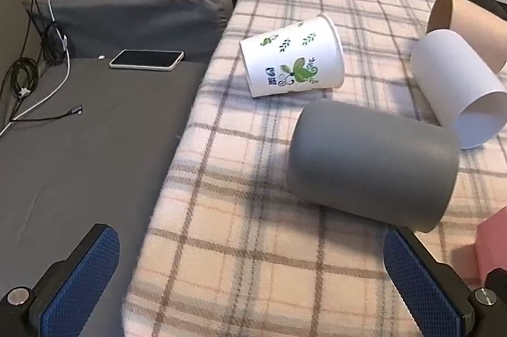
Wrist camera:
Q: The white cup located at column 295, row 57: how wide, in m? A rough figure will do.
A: 0.06 m
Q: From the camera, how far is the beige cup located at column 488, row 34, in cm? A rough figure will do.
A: 27 cm
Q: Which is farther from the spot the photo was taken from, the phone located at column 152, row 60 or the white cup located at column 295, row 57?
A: the phone
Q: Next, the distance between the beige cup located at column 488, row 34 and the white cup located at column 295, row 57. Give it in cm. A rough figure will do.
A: 23 cm
